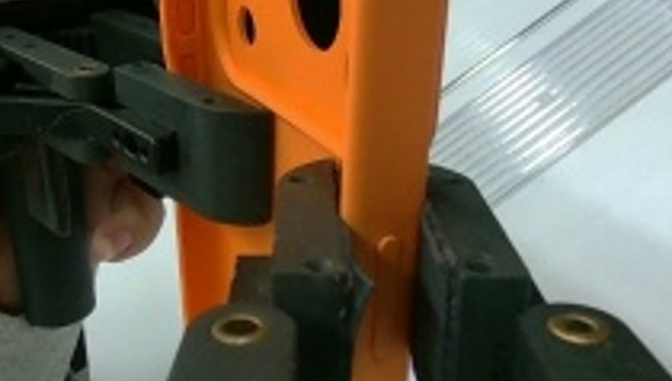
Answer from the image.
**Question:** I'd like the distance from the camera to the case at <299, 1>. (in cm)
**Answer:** about 10.1 cm

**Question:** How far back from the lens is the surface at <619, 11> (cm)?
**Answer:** about 43.2 cm

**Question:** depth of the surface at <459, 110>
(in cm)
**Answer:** about 43.8 cm

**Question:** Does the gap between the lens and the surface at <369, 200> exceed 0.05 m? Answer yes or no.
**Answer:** yes

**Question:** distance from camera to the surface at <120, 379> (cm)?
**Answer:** about 40.6 cm

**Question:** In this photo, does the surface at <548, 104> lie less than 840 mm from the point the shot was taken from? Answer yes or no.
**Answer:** yes

